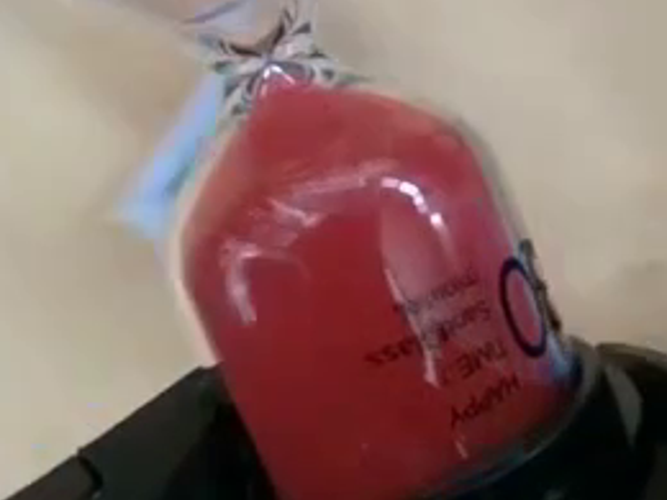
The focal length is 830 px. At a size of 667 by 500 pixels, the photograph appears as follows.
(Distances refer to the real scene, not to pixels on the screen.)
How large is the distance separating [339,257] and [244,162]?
0.050 feet

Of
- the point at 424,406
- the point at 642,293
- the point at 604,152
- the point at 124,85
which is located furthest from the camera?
the point at 642,293

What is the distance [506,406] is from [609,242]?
211 mm

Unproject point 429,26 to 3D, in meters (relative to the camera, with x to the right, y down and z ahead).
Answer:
(0.029, -0.066, 0.246)

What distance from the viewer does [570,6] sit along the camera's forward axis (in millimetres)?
248

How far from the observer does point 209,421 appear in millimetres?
82

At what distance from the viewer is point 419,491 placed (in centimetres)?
8.1

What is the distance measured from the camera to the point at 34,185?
25.0 cm

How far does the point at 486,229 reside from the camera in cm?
8.5

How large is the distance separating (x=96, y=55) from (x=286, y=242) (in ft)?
0.58

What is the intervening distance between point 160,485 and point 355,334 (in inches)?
0.93

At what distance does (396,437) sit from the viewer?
0.08m

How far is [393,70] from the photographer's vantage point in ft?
0.82

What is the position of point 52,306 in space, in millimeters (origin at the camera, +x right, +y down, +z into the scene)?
(-88, 18, 265)

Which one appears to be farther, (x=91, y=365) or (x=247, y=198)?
(x=91, y=365)

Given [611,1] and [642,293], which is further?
[642,293]

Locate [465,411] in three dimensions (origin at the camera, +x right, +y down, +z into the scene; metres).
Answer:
(0.013, 0.016, 0.082)

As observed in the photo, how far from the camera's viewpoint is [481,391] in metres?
0.08

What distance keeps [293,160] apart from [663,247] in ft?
0.75

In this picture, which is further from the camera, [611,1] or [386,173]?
[611,1]

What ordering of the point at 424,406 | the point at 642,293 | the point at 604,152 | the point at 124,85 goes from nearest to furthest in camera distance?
the point at 424,406
the point at 124,85
the point at 604,152
the point at 642,293

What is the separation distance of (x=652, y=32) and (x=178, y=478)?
231mm

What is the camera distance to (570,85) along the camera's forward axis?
257 mm
